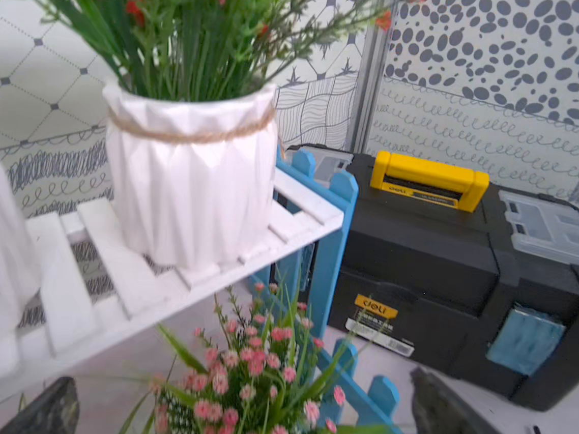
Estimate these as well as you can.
Depth-wise, along the approach, the white ribbed pot at (193, 191) lies in front of the fingers by 7.4 cm.
To bring the jaws onto the white ribbed pot at (193, 191) vertically in the wrist view, the gripper should travel 2.4 cm up.
Taken left-right from the claw, the white ribbed pot at (193, 191) is located 2.3 cm to the left.
